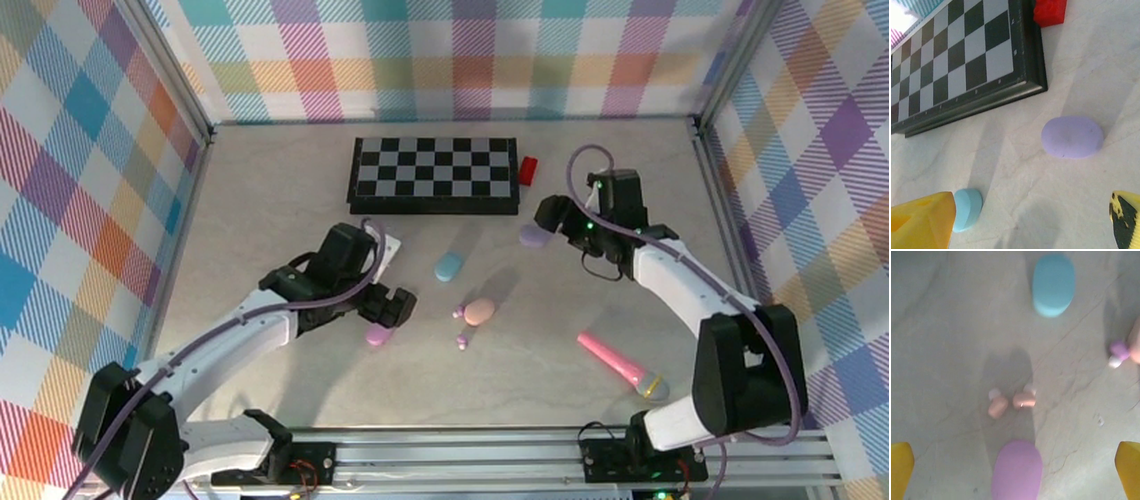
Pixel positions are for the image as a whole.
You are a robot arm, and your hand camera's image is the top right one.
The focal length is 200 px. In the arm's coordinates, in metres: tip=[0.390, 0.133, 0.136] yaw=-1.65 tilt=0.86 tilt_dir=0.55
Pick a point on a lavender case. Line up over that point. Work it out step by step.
Lavender case: at (1072, 136)
Where the gripper would land: (1105, 183)
Gap right in the image ≈ -0.017 m
Gap up in the image ≈ 0.043 m
Image right, in the arm's axes = (cos(yaw), sin(yaw)) = (cos(-1.65), sin(-1.65)) = (-0.079, -0.997)
Image up, in the arm's axes = (-sin(yaw), cos(yaw)) = (0.997, -0.079)
Move = gap right · image right + gap up · image up = -0.017 · (-0.079, -0.997) + 0.043 · (0.997, -0.079) = (0.044, 0.014) m
Target = tip + move = (0.390, 0.133) + (0.044, 0.014) = (0.434, 0.147) m
Distance to move = √(0.044² + 0.014²) = 0.046 m
Lined up already (within 0.02 m)? 0.046 ≥ 0.02, so no
